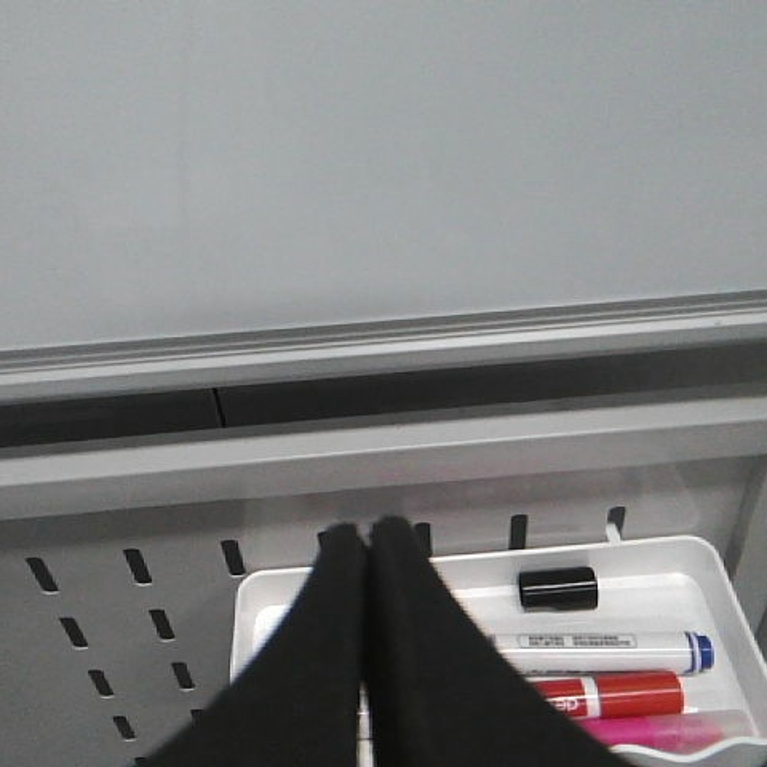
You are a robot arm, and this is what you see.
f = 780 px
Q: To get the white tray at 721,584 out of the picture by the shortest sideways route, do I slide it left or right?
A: right
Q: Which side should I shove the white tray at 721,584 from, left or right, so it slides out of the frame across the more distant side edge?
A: right
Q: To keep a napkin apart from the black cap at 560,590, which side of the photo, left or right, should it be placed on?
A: left
